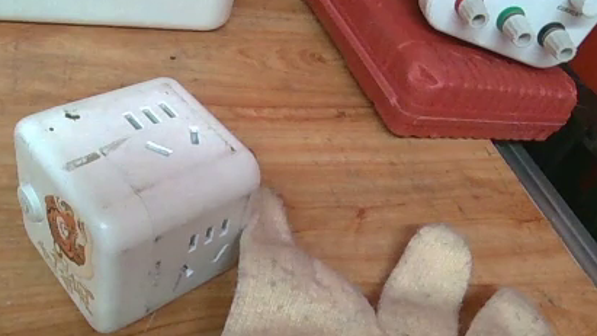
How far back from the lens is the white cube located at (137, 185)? Approx. 159 mm
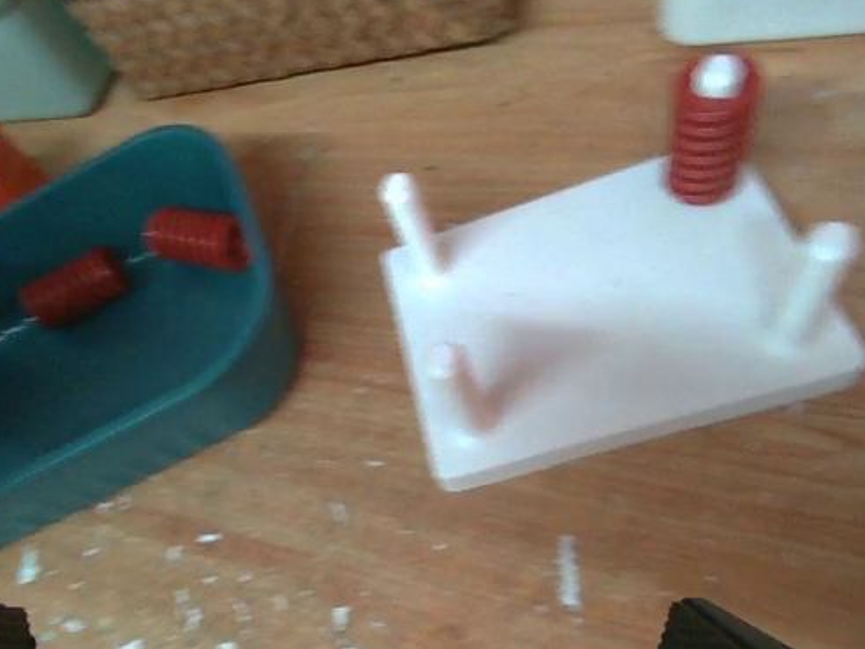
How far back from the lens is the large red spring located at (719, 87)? Approx. 240 mm
